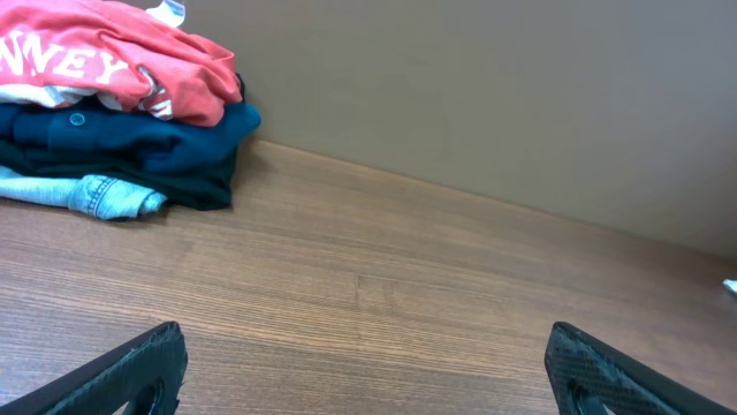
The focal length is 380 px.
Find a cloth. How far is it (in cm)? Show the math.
Location: (96, 195)
Edges: (77, 212), (84, 177)
Apparent span = √((84 - 77)² + (212 - 177)²) = 36 px
True span ≈ 3.2 cm
Depth = focal length · true span / apparent span = 380 · 3.2 / 36 = 33.8 cm
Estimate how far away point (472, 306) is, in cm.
40.0
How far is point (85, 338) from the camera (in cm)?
24.5
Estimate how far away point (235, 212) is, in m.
0.41
